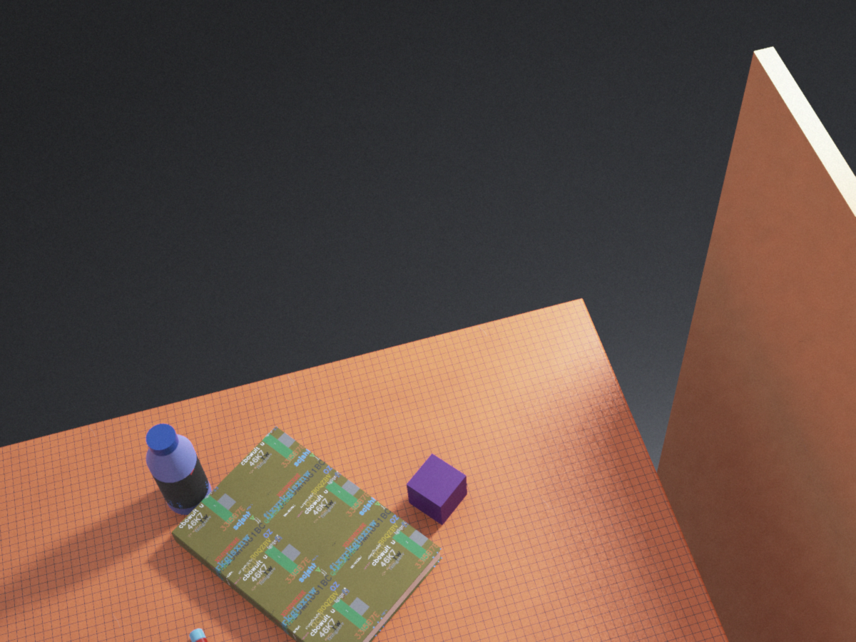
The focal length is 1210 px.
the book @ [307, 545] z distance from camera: 1.24 m
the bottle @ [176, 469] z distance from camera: 1.21 m
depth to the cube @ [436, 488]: 1.24 m
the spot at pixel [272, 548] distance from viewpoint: 1.24 m
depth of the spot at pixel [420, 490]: 1.24 m
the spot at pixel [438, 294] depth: 2.26 m
